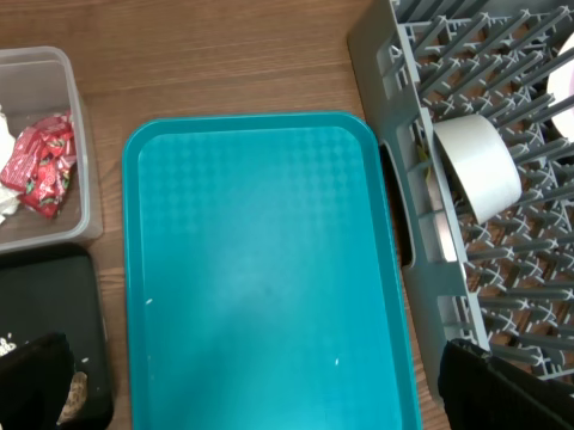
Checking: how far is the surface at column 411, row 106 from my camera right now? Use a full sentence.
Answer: The distance from the camera to the surface at column 411, row 106 is 41.6 centimetres.
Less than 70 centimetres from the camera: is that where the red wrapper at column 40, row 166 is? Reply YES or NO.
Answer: YES
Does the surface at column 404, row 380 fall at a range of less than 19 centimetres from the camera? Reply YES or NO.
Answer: NO
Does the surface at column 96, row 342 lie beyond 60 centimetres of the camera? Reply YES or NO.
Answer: NO
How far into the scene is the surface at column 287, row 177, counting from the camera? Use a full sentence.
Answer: Measured from the camera, the surface at column 287, row 177 is 46.9 centimetres away.
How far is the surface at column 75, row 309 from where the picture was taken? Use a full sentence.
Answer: The image puts the surface at column 75, row 309 at a depth of 39.4 centimetres.
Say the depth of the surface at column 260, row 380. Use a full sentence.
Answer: The range from the camera to the surface at column 260, row 380 is 42.0 centimetres.
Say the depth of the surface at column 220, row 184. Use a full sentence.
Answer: The surface at column 220, row 184 is at a depth of 45.2 centimetres.
